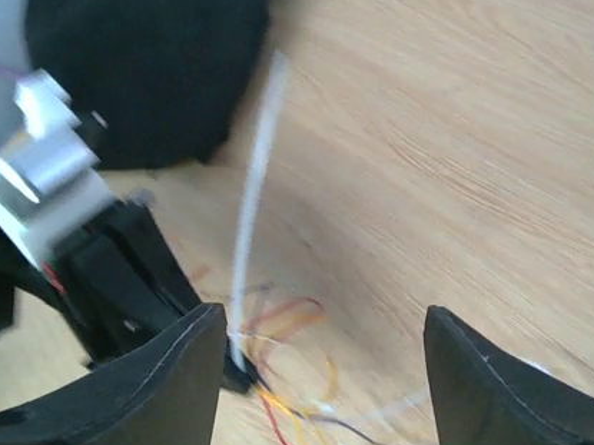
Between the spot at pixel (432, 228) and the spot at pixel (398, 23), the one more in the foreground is the spot at pixel (432, 228).
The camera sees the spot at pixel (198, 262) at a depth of 550 millimeters.
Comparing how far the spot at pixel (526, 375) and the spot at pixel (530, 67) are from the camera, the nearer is the spot at pixel (526, 375).
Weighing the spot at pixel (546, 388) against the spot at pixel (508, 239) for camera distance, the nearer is the spot at pixel (546, 388).
